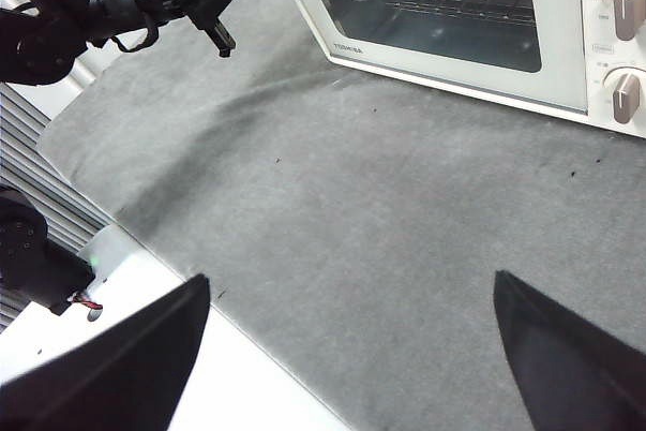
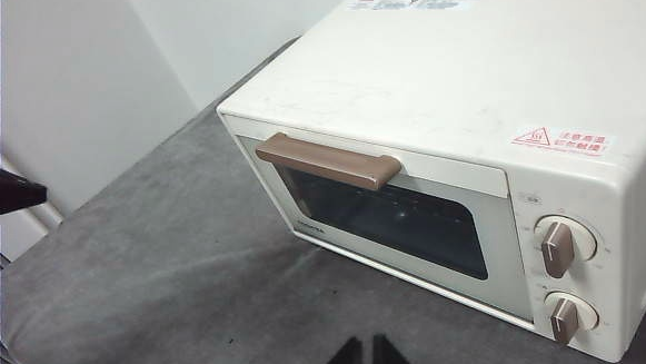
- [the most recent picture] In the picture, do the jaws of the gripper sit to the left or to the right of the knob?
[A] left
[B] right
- [A] left
